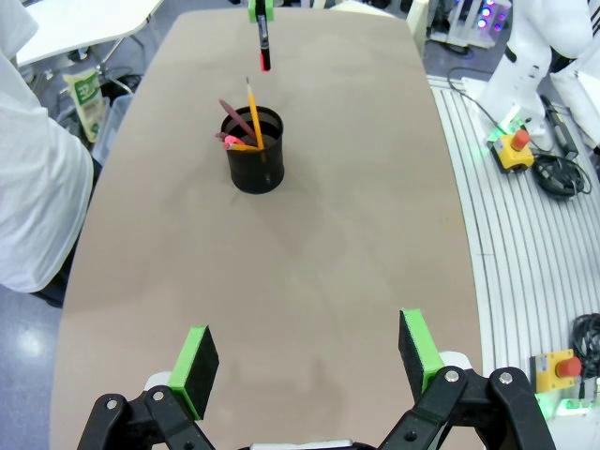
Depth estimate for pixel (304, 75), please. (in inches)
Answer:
24.5
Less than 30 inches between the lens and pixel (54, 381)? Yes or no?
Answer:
Yes
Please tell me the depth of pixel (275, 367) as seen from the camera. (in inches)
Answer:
15.6
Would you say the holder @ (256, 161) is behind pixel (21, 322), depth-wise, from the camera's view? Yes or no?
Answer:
No
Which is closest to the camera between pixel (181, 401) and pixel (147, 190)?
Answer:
pixel (181, 401)
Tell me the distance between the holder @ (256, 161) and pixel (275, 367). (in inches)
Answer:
10.3
